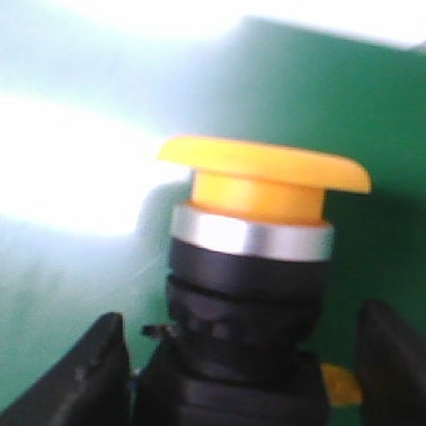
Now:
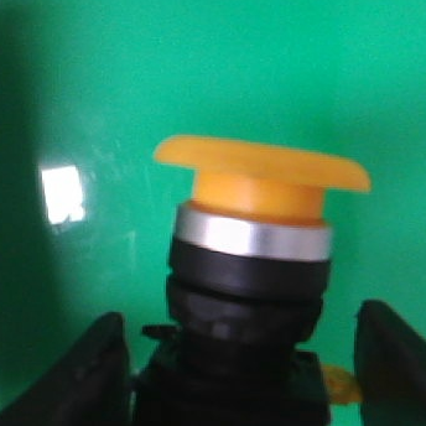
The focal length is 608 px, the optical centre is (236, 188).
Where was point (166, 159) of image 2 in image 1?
moved
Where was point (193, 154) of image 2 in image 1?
moved
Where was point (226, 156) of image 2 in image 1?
moved
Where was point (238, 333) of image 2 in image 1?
moved
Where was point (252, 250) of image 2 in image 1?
moved
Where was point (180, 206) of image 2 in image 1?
moved
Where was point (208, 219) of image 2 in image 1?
moved
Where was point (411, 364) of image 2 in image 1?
on the gripper
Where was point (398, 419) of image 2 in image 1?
on the gripper
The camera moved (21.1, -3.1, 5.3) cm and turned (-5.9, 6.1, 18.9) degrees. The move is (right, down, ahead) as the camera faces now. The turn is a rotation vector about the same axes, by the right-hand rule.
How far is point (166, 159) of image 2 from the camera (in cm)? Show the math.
Match in image 1: it moved, so can't triangulate
Estimated depth ≈ 10.8 cm
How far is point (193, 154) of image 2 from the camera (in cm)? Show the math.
Match in image 1: it moved, so can't triangulate
Estimated depth ≈ 10.5 cm
